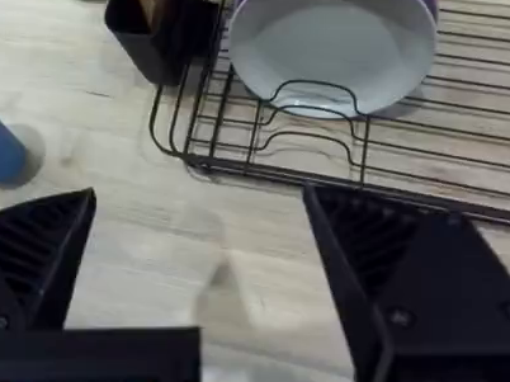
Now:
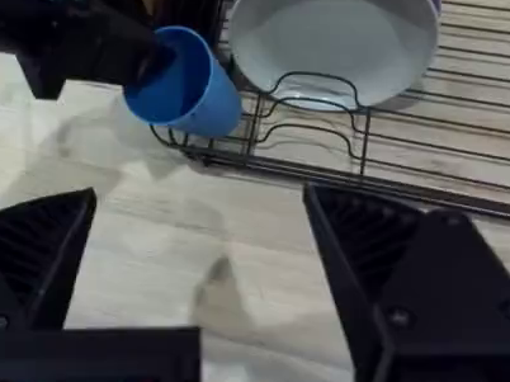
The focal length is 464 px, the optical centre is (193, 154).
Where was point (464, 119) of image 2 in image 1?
[463, 126]
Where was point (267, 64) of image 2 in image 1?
[266, 72]
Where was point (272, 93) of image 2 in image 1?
[271, 101]
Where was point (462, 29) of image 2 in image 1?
[459, 37]
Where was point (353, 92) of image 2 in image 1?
[352, 99]
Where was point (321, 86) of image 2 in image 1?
[320, 94]
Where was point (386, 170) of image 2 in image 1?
[386, 177]
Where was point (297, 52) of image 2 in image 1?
[296, 60]
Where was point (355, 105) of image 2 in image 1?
[355, 113]
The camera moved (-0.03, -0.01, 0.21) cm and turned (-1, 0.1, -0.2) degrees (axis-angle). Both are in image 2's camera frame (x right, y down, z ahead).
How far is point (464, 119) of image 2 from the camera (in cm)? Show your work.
In image 1: (463, 126)
Lens distortion: small
With the camera's turn undone = (463, 126) rotated by (1, -0.1, 0.2) degrees = (462, 119)
Disparity in x = 462 - 464 = -2 px, too small to triangulate
Depth by eye ≈ 45.7 cm
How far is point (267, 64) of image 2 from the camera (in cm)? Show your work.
In image 1: (266, 72)
Lens distortion: small
With the camera's turn undone = (266, 72) rotated by (1, -0.1, 0.2) degrees = (266, 64)
Disparity in x = 266 - 267 = -1 px, too small to triangulate
Depth by eye ≈ 45.7 cm
